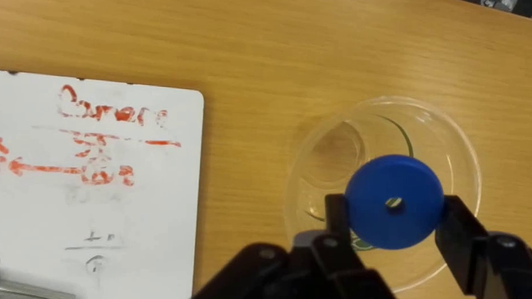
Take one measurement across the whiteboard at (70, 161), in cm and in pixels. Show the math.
Physical size: about 13.6 cm
Edge pixels: (58, 290), (79, 79)
Apparent size = sqrt((79 - 58)^2 + (290 - 79)^2) = 212 px
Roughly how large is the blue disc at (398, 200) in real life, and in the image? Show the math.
Physical size: about 3.5 cm
Edge pixels: (348, 209), (442, 194)
Apparent size = sqrt((442 - 348)^2 + (209 - 194)^2) = 95 px
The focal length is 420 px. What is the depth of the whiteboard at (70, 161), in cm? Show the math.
Distance = focal length * physical size / apparent size = 420 * 13.6 / 212 = 26.9 cm
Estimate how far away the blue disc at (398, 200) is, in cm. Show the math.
Distance = focal length * physical size / apparent size = 420 * 3.5 / 95 = 15.5 cm
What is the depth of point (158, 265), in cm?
28.2
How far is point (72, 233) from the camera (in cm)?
26.7
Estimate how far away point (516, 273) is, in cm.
10.3
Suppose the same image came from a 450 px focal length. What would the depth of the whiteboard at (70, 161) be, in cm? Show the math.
Distance = focal length * physical size / apparent size = 450 * 13.6 / 212 = 28.9 cm
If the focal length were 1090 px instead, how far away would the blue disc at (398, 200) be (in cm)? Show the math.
Distance = focal length * physical size / apparent size = 1090 * 3.5 / 95 = 40.2 cm
